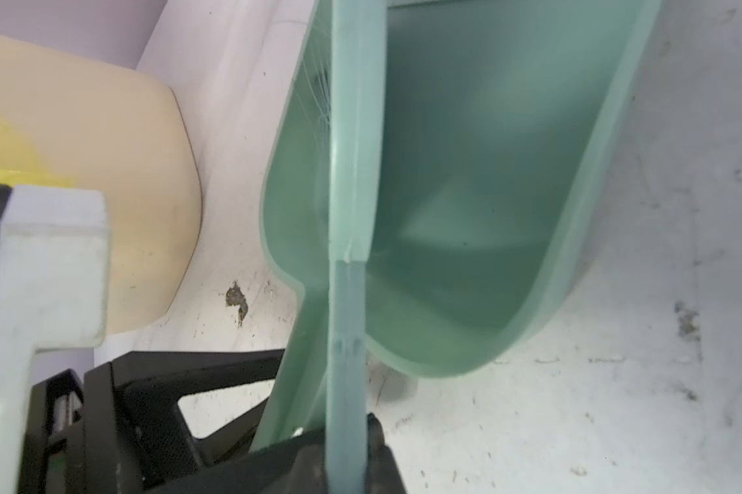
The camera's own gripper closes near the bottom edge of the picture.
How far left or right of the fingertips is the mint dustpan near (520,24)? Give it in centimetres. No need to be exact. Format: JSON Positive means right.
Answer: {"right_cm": 6}
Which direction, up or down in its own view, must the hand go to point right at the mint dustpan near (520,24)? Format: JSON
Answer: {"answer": "up"}
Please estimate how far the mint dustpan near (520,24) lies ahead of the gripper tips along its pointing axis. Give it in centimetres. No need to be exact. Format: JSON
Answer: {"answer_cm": 8}
